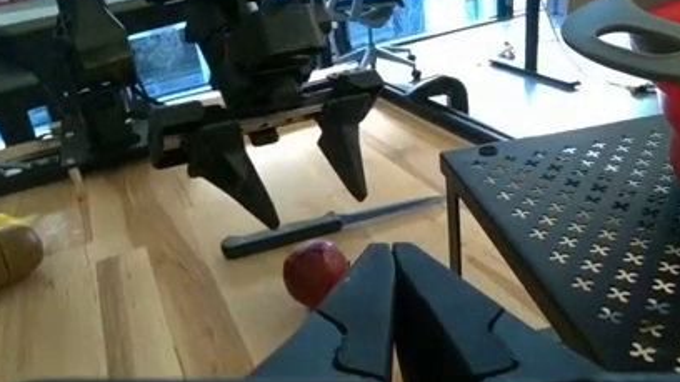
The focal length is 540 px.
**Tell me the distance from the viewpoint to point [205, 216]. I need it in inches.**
21.3

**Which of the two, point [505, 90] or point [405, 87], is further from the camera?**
point [505, 90]

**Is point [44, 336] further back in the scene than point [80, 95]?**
no

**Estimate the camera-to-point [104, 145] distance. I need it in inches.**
26.6

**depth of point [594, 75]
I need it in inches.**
132.4

